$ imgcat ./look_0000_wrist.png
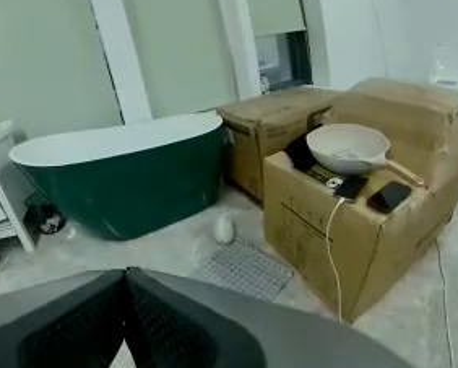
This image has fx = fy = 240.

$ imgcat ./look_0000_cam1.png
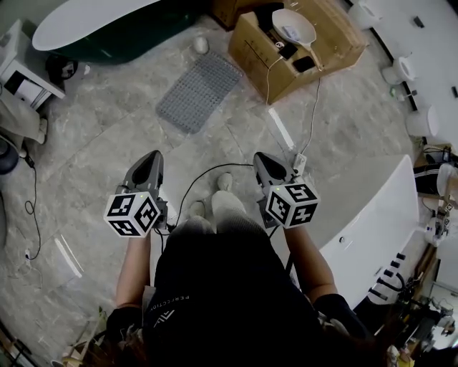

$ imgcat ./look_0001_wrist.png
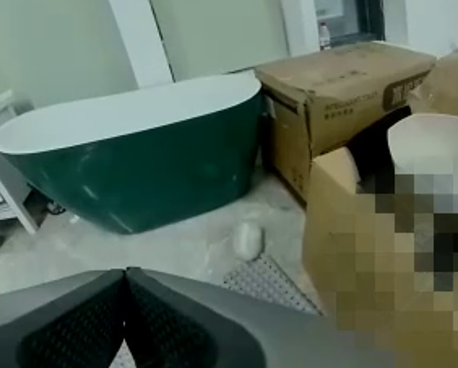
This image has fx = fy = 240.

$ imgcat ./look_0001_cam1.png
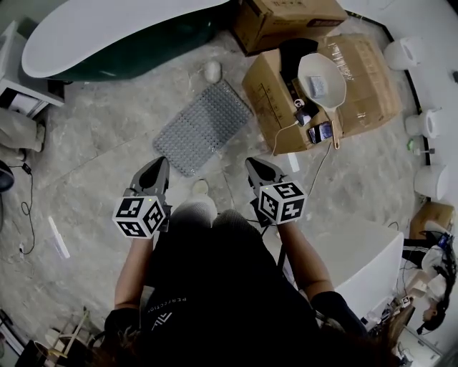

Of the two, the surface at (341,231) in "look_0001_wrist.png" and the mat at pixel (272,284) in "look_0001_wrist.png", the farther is the mat at pixel (272,284) in "look_0001_wrist.png".
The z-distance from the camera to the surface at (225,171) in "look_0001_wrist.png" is 109.0 cm.
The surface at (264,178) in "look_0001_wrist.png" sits 137.2 cm from the camera.
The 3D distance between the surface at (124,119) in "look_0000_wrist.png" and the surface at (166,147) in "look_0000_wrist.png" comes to 67.1 cm.
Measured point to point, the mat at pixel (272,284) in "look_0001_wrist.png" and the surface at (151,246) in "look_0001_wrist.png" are 52.9 cm apart.
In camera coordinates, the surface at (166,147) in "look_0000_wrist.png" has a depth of 117.4 cm.
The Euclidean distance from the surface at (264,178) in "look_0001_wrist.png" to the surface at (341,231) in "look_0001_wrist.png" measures 76.2 cm.
